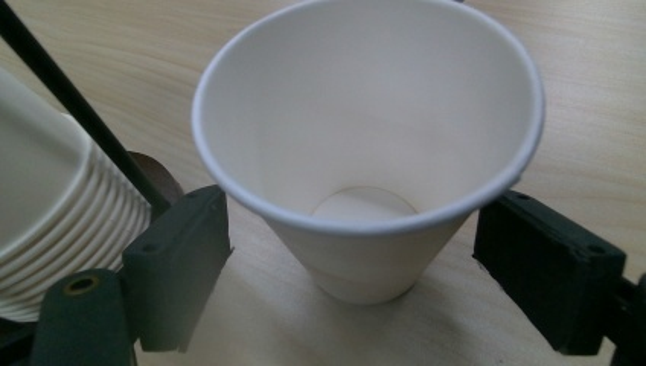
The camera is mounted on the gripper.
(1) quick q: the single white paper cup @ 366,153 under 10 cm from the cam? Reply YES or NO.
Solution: NO
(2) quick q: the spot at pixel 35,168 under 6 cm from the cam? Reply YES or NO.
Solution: NO
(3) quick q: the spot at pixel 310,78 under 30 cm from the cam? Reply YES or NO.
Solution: YES
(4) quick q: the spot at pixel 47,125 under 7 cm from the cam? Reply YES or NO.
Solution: NO
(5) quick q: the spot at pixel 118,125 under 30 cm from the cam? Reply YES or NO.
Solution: YES
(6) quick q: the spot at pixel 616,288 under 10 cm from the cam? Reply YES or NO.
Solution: YES
